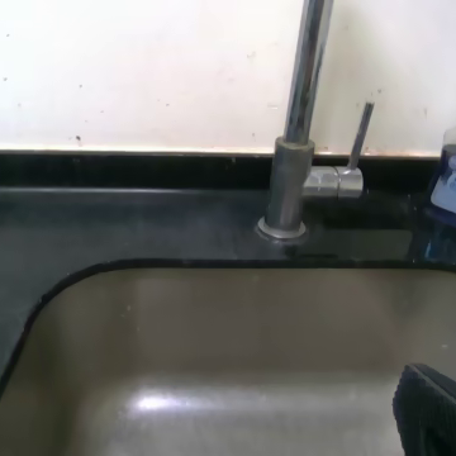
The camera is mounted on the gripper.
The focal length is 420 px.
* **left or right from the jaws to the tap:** right
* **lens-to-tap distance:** 40.0 centimetres
